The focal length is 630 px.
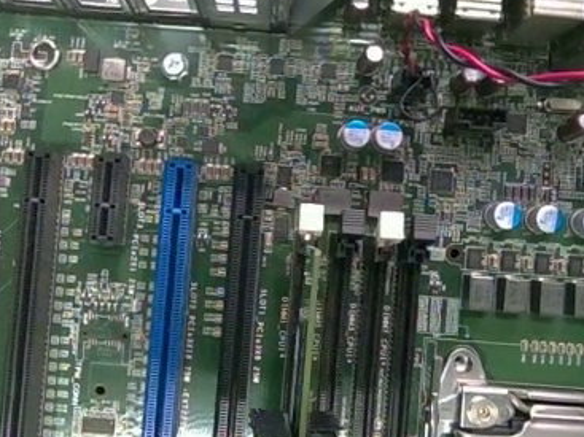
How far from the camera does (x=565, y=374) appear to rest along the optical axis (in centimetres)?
19.2

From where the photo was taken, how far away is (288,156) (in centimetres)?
19.0

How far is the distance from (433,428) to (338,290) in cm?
4.9

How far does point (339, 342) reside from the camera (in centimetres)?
18.8

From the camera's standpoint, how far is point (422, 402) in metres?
0.19

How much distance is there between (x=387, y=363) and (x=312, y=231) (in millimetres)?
48

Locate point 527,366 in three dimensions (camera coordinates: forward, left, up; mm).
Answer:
(191, -70, -44)

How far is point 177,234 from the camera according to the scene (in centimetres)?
18.3

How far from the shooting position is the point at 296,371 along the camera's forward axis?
0.614 feet

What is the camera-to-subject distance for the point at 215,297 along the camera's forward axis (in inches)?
7.40

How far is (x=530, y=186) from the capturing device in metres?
0.19

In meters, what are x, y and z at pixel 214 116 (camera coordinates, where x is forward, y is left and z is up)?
(0.189, 0.024, 0.031)

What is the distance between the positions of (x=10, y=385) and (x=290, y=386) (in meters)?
0.08

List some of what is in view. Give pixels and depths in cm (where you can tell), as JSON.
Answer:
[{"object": "motherboard", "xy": [282, 115], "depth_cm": 19.0}, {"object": "ram", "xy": [307, 356]}]

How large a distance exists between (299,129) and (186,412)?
0.300 ft
